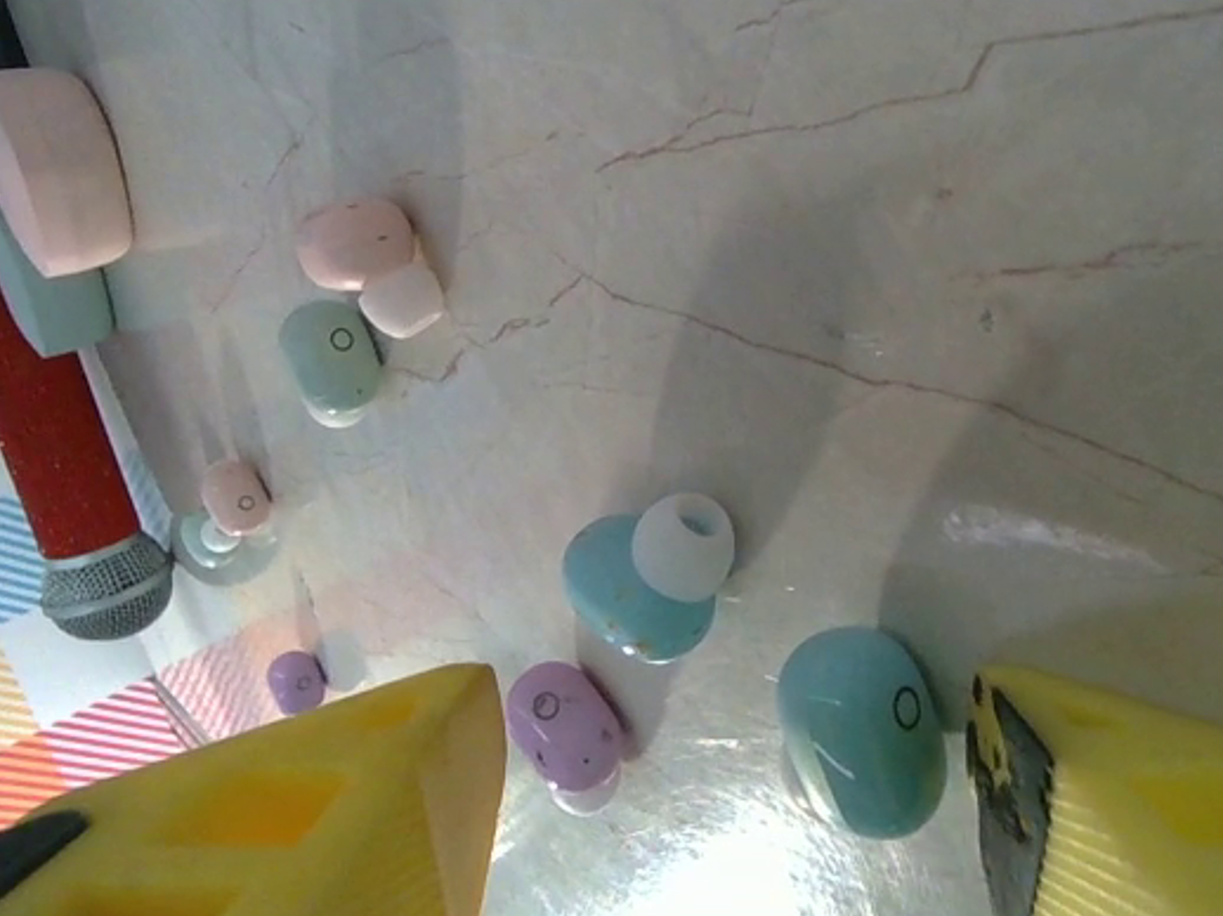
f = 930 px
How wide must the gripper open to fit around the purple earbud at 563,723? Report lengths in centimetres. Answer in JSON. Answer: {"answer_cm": 1.5}
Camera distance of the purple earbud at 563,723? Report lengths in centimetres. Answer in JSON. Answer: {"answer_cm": 14.6}
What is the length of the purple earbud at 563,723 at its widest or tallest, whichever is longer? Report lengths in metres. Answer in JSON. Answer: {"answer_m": 0.023}
